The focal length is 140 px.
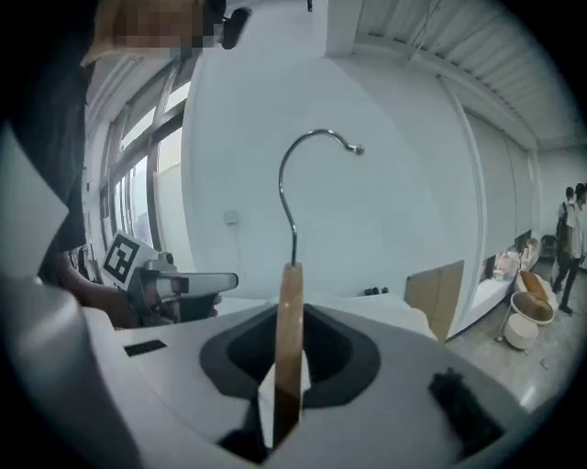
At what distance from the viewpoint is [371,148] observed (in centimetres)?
66.5

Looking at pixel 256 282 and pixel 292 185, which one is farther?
pixel 256 282

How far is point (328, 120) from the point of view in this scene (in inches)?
26.20

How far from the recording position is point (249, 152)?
748mm

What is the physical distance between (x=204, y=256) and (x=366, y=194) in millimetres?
1111

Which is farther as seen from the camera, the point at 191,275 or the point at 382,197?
the point at 382,197

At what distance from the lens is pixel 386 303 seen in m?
0.515

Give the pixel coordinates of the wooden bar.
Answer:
[289,329]

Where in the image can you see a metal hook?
(282, 179)

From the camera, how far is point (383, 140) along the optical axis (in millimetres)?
648

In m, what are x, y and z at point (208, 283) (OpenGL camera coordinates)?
(-0.115, -0.066, -0.162)

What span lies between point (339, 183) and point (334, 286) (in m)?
0.603

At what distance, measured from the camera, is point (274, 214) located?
78.4 cm

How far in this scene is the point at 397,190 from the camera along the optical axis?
2.244 feet

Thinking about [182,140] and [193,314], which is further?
[182,140]

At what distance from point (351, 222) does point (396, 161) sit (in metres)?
0.473

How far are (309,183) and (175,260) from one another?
164.4 cm

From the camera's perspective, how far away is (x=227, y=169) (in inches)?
30.56

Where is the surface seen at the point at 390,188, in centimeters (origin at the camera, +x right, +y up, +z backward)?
(55.2, 26.7, -68.8)
